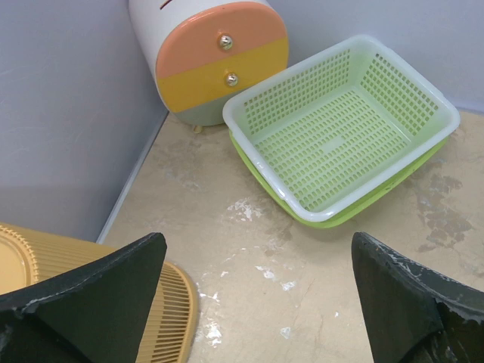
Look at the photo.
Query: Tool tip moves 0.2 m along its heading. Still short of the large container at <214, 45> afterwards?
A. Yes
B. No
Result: A
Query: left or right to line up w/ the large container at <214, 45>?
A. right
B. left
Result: B
